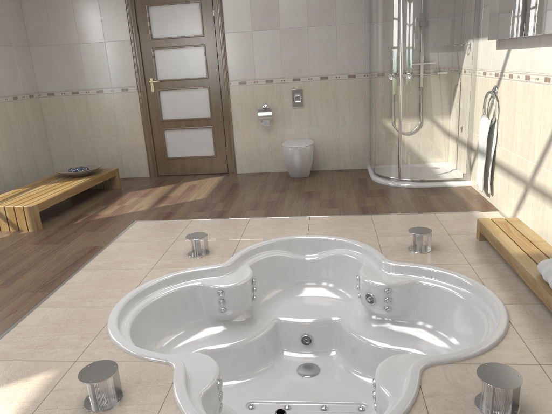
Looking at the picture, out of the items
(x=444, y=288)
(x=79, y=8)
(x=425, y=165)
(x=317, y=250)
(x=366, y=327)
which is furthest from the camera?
(x=79, y=8)

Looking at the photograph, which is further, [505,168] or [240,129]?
[240,129]

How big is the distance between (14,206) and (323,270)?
2644mm

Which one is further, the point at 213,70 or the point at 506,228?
the point at 213,70

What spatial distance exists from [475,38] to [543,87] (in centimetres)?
143

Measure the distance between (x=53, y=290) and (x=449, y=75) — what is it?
3.65 metres

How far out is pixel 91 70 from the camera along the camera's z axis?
5487mm

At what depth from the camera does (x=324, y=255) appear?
342 cm

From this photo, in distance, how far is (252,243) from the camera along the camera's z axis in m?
3.44

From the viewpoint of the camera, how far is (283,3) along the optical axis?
16.6ft

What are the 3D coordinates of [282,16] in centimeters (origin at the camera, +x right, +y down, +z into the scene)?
(7, -204, 511)

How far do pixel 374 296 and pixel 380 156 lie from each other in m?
2.27

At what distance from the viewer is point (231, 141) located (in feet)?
18.2

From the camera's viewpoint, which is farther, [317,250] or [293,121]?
[293,121]

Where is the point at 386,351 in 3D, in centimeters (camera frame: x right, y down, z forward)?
(65, 85, 282)

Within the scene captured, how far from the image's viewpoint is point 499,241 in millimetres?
2843

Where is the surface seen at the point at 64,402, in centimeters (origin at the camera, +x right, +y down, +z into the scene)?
(-84, 78, 190)

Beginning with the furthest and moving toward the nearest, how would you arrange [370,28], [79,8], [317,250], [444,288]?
[79,8], [370,28], [317,250], [444,288]

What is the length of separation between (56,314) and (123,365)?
28.6 inches

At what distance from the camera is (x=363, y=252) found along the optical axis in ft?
10.6

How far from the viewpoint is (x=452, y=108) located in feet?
14.4

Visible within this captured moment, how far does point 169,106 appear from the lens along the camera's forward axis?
18.2ft

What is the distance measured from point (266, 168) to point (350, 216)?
76.8 inches
